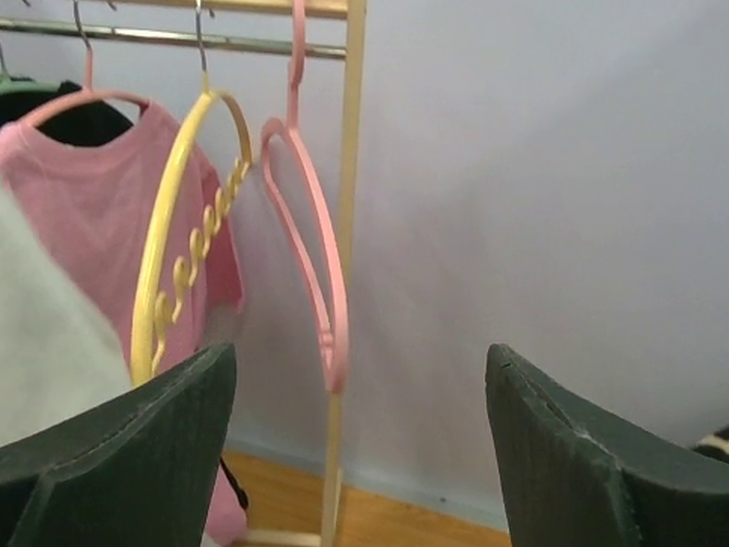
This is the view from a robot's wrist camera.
- I want to know how far the point at <628, 273> is from the pink shirt near <73, 196>. Round it.
- Approx. 52 centimeters
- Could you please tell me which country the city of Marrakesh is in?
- Marrakesh is in Morocco.
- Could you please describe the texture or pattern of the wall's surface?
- The wall looks smooth and plain, with no pattern on it.
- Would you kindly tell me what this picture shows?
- Two dark gripper fingers are in front of a clothes rack holding garments and colourful hangers, with a pale wall and a brown floor behind.
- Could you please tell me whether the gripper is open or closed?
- It is open.
- distance camera the point at <527, 412>
Round it.
- Approx. 10 centimeters
- Which has more distance from the camera: the pink shirt near <73, 196> or the point at <267, 354>?
- The point at <267, 354>
